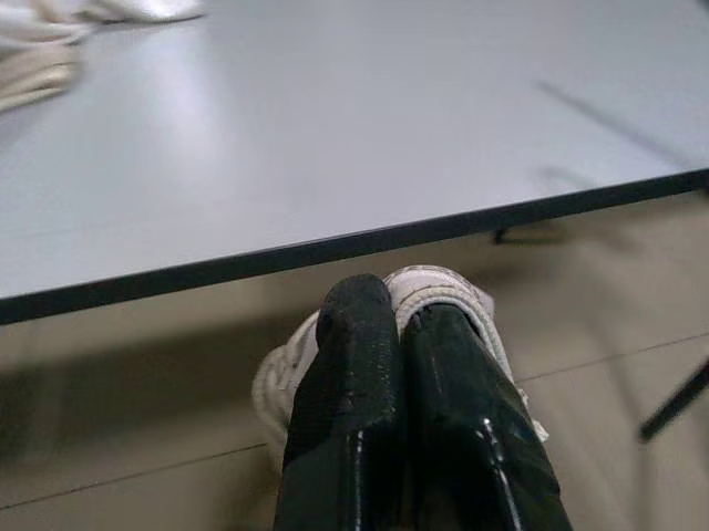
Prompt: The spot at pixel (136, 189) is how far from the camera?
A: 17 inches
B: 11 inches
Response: B

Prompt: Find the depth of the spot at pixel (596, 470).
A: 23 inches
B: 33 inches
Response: B

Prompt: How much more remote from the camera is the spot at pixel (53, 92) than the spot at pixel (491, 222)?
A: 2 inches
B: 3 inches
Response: B

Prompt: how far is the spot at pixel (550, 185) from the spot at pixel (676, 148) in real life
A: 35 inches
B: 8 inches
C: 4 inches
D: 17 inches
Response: C

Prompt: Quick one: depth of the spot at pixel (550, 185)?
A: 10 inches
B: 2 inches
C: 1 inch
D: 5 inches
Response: A

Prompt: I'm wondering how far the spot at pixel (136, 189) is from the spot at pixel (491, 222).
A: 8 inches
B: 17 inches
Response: A

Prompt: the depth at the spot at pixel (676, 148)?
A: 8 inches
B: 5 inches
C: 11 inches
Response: C

